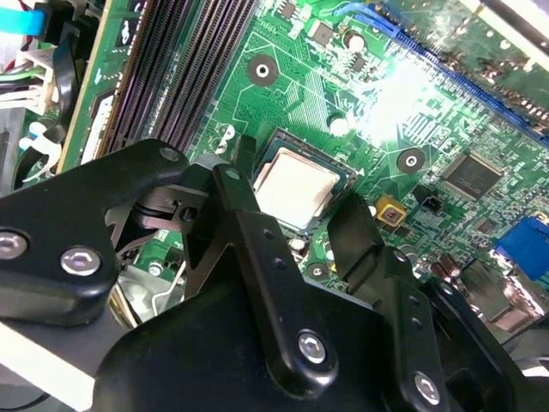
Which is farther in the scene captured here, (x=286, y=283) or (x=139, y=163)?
(x=139, y=163)

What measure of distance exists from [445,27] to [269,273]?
70mm

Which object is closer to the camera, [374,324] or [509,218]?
[374,324]

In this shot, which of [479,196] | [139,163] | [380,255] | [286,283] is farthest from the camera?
[479,196]

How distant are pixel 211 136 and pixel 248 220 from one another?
0.070 m

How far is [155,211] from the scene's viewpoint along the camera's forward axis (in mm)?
105

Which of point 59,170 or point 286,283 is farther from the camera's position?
point 59,170

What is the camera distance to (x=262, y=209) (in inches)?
6.19

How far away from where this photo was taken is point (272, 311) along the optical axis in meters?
0.068

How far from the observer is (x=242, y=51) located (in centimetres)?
12.9

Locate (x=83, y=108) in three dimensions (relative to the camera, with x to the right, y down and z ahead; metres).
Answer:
(-0.061, -0.030, 0.107)

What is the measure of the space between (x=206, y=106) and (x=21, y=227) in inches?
3.51

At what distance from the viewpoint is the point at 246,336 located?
6.7 centimetres

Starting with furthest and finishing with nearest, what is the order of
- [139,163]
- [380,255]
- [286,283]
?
[380,255] → [139,163] → [286,283]

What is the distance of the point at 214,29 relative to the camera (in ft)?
0.402

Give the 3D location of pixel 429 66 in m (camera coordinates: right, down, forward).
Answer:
(0.060, -0.053, 0.129)

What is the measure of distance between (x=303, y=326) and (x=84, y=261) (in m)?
0.044

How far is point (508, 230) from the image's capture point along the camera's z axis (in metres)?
0.166

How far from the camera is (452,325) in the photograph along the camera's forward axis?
110mm

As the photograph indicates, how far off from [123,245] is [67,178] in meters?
0.030

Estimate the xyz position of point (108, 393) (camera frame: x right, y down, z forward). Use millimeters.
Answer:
(-25, 28, 50)

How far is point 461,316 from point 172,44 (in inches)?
5.48

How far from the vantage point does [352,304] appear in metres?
0.092
